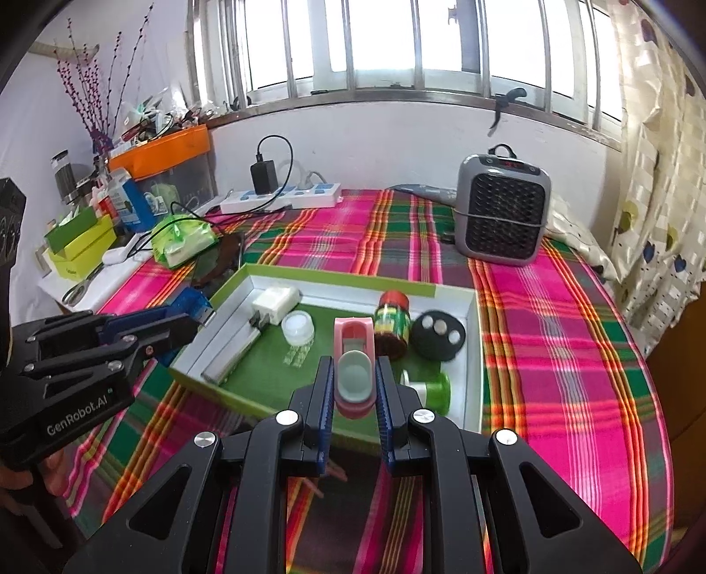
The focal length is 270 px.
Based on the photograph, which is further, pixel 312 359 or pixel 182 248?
pixel 182 248

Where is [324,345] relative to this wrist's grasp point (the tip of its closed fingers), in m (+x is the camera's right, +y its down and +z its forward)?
(-0.025, 0.006, 0.103)

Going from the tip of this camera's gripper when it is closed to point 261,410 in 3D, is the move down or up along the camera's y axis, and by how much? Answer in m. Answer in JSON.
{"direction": "down", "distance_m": 0.034}

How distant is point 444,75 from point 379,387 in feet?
2.088

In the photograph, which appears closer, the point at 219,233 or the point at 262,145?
the point at 219,233

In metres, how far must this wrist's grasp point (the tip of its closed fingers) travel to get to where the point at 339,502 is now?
0.092

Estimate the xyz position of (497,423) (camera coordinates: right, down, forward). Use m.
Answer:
(0.107, 0.093, 0.162)

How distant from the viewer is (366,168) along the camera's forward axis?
0.541 meters

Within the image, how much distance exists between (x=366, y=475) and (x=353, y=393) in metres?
0.087

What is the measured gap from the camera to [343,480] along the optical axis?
145 mm

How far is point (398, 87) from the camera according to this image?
0.439m

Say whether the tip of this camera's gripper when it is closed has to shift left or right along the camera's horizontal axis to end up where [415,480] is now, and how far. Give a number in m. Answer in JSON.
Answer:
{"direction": "right", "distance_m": 0.040}

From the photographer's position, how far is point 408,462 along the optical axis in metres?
0.066

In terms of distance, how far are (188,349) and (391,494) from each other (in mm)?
202

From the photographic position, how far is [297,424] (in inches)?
2.96

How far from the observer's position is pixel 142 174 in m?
0.443

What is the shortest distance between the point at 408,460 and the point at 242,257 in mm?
348

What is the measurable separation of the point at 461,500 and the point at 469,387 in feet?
0.492

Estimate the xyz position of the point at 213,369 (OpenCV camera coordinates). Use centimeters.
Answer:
(-11.7, 6.2, 20.4)

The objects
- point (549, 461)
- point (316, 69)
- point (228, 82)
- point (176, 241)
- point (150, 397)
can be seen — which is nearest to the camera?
point (549, 461)

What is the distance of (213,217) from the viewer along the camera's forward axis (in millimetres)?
519

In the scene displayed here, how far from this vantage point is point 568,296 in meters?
0.255

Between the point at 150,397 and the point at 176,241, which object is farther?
the point at 176,241

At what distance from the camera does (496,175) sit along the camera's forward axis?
9.63 inches

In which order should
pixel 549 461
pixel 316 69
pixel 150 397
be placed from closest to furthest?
pixel 549 461 → pixel 150 397 → pixel 316 69

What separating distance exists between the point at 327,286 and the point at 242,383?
0.402 feet

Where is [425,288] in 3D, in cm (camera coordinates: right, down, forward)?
(6.6, -0.7, 23.6)
